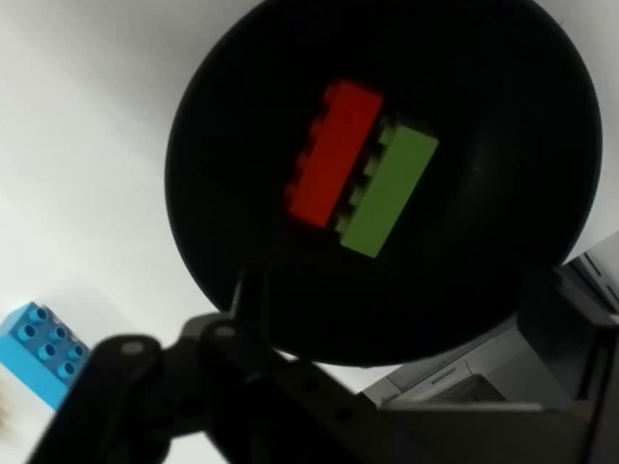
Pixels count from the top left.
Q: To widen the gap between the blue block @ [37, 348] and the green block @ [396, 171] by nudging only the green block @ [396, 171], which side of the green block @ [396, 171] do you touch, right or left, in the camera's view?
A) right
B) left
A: B
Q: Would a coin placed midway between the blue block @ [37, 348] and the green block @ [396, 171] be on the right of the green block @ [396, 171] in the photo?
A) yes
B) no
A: B
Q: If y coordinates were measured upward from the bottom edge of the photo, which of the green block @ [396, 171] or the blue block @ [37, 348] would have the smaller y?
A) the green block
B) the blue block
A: B
